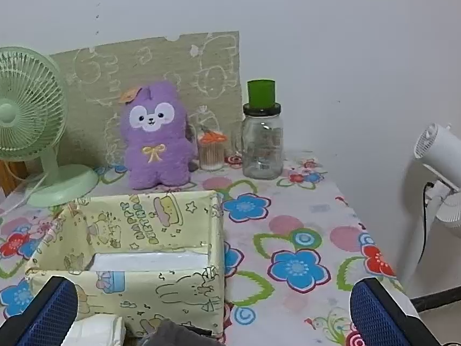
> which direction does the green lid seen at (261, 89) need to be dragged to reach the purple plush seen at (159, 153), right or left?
left
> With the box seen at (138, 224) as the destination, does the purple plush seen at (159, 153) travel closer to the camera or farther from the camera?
closer
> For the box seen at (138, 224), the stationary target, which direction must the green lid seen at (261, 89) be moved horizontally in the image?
left
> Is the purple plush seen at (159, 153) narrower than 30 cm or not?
yep
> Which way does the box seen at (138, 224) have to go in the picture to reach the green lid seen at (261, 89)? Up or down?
up
